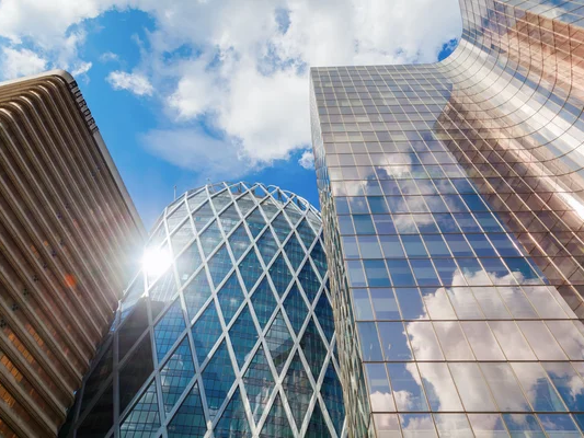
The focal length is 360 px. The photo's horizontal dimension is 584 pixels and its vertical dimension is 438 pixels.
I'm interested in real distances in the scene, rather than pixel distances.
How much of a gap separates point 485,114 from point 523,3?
10447 millimetres

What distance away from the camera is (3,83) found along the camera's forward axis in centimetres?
4495

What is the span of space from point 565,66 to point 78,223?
53.9 meters

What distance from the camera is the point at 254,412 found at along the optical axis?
47.9m

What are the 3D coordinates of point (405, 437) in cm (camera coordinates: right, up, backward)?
(520, -999, -1640)

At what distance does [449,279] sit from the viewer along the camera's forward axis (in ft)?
75.4

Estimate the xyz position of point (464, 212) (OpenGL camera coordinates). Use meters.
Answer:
(13.24, 0.46, -27.71)

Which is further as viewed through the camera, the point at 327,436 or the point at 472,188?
the point at 327,436

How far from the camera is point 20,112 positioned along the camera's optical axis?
116ft

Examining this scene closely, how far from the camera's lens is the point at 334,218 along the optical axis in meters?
29.5

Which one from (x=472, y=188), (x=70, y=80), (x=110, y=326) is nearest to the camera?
(x=472, y=188)

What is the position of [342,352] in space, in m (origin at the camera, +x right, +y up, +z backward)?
(4.23, -11.21, -30.15)

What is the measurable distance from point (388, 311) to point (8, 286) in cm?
3435

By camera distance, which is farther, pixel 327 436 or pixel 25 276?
pixel 327 436

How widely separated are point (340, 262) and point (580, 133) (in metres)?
21.9

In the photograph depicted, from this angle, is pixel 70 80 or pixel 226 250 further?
pixel 226 250

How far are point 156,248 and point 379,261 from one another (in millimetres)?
59476

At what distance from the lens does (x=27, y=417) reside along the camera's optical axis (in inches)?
1368

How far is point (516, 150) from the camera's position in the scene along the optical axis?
106 feet

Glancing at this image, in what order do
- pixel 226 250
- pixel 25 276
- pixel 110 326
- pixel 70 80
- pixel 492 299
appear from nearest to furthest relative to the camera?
pixel 492 299, pixel 25 276, pixel 70 80, pixel 110 326, pixel 226 250

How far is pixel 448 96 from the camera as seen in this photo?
42.7 meters

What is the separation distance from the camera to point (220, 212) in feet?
261

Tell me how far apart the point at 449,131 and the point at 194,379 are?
149ft
